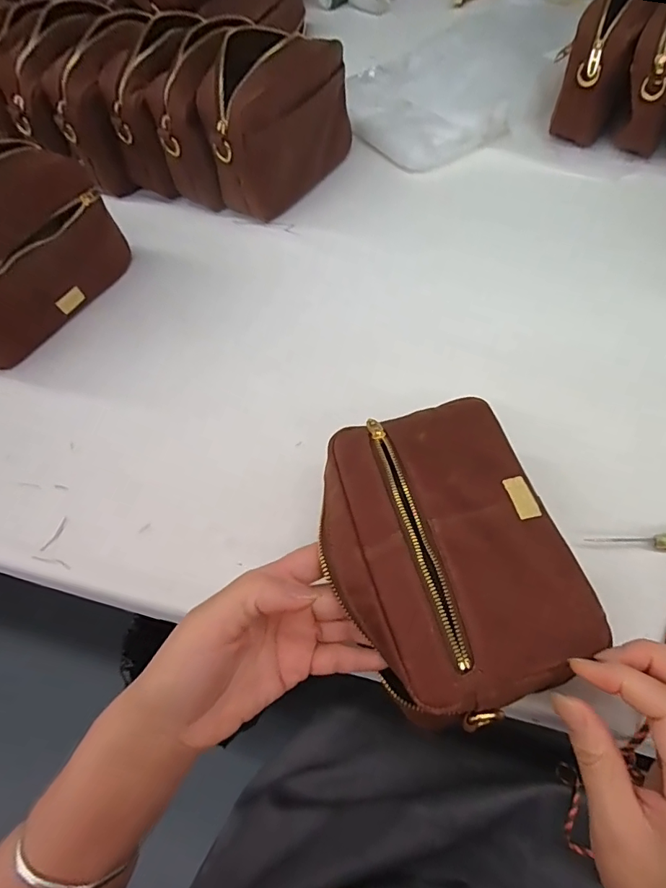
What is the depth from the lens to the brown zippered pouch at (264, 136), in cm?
51.2
